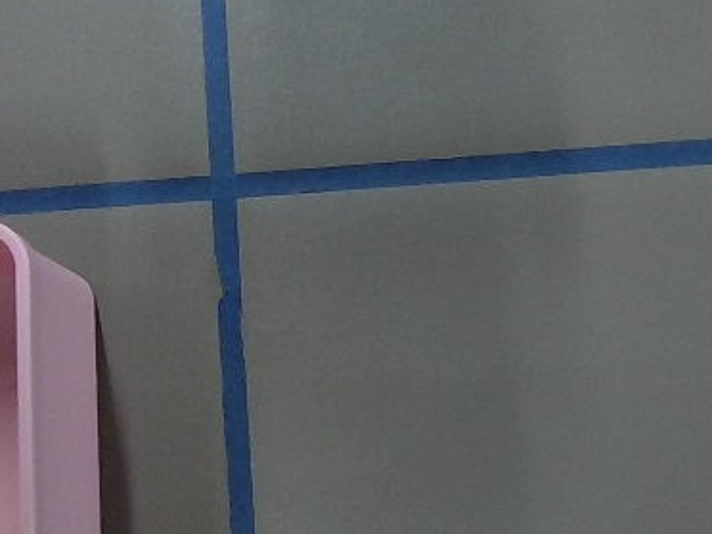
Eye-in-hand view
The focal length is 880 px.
<question>What distance is point (565, 138) from the camera at?
Options: 22.0 centimeters | 36.9 centimeters | 61.9 centimeters</question>
<answer>36.9 centimeters</answer>
<question>Work out how far point (222, 513) is from the camera's viewpoint.
Options: 35.5 centimeters | 59.3 centimeters</question>
<answer>35.5 centimeters</answer>
<question>What's the camera's distance to point (131, 351)?
Options: 35.7 centimeters | 24.5 centimeters | 11.5 centimeters | 16.8 centimeters</question>
<answer>35.7 centimeters</answer>
<question>Point (222, 513) and point (131, 351): distance?
Options: 7.6 centimeters | 4.4 centimeters</question>
<answer>7.6 centimeters</answer>
<question>Does point (134, 152) fall at a range of less than 20 centimeters from the camera?
Options: No | Yes</question>
<answer>No</answer>
<question>How far is point (630, 148) from me, looking through this camera?
Options: 36.9 centimeters | 21.6 centimeters | 12.7 centimeters</question>
<answer>36.9 centimeters</answer>
<question>Compute the norm of the vector from point (630, 148) to point (134, 152).
Options: 9.3 centimeters | 44.3 centimeters | 20.3 centimeters</question>
<answer>20.3 centimeters</answer>
